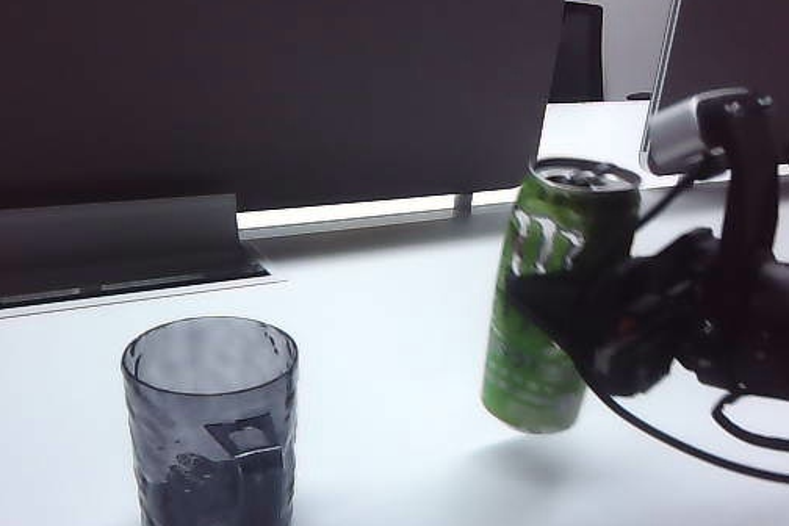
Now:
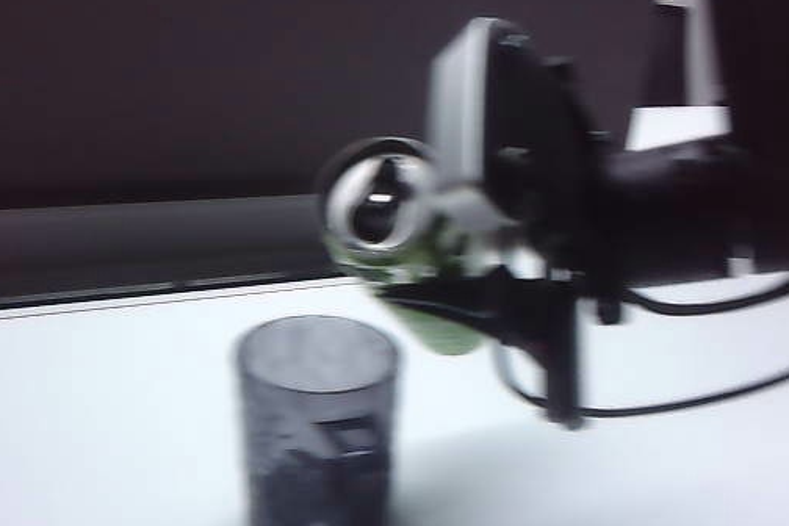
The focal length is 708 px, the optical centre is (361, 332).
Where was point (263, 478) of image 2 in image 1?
[159, 485]
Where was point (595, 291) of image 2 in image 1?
moved
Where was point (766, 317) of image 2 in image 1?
hidden
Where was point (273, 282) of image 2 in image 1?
[181, 284]
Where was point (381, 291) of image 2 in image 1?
moved
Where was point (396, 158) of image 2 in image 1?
moved
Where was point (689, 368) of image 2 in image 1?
hidden
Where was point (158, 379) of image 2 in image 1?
[55, 386]
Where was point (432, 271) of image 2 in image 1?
moved
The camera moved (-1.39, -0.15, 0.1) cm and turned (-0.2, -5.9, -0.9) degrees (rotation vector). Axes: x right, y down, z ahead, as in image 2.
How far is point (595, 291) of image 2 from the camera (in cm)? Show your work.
Same point in image 1: it moved, so can't triangulate
Estimated depth ≈ 28.9 cm
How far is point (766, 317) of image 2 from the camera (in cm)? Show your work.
Same point in image 1: hidden, so can't triangulate
Estimated depth ≈ 62.4 cm
